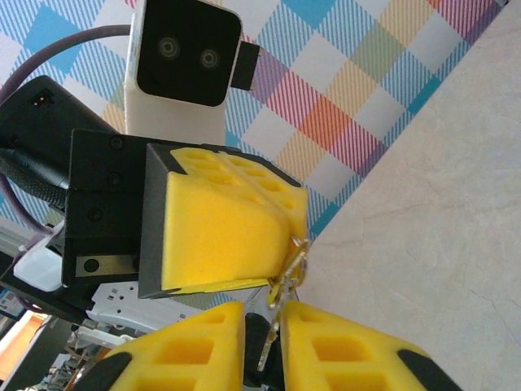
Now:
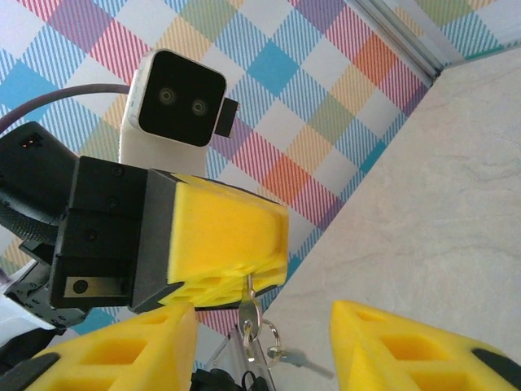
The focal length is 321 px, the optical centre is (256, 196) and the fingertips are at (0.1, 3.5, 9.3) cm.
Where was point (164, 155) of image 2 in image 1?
[174, 116]
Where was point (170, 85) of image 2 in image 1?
[172, 33]
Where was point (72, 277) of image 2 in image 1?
[81, 256]
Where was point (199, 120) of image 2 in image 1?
[210, 74]
